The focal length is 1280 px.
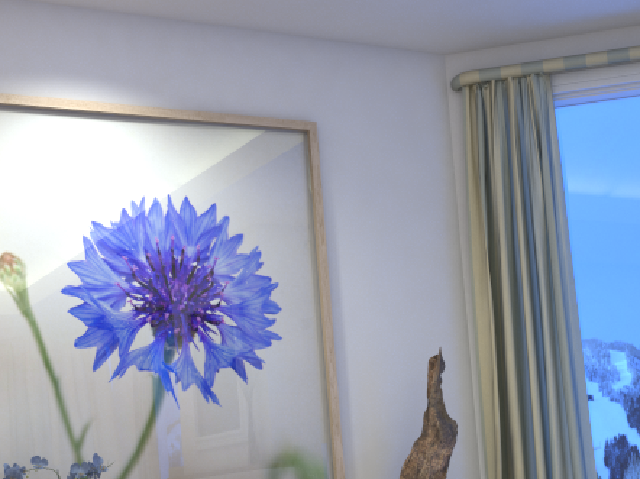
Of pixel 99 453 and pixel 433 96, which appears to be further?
pixel 433 96

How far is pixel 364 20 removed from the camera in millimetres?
4455

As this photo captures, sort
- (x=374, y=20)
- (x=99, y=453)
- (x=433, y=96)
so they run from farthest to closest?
(x=433, y=96), (x=374, y=20), (x=99, y=453)

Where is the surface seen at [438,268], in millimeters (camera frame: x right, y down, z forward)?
(424, 104, 4627)

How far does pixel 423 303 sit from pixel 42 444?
4.79ft

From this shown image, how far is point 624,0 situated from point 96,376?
7.08ft

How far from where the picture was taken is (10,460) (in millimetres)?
3761

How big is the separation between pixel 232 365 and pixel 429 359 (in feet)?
2.21

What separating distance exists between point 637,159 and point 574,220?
31cm

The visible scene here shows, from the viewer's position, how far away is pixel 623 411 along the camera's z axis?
14.8ft

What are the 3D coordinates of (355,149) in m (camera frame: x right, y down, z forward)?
(0.13, -0.31, 4.57)

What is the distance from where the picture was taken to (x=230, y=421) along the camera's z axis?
4113 mm

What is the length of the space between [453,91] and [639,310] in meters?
1.05

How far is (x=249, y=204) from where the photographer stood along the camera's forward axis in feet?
14.1

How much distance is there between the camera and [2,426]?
12.4ft

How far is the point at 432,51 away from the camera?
15.7 feet

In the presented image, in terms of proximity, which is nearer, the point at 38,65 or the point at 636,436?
the point at 38,65

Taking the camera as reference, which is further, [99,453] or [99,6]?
[99,6]

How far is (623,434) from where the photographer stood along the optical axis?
450 centimetres

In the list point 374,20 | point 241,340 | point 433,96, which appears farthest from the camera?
point 433,96

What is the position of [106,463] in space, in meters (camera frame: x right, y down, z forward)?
(-0.65, 0.68, 3.89)

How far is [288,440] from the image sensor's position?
419 centimetres

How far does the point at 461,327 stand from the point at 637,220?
743 millimetres
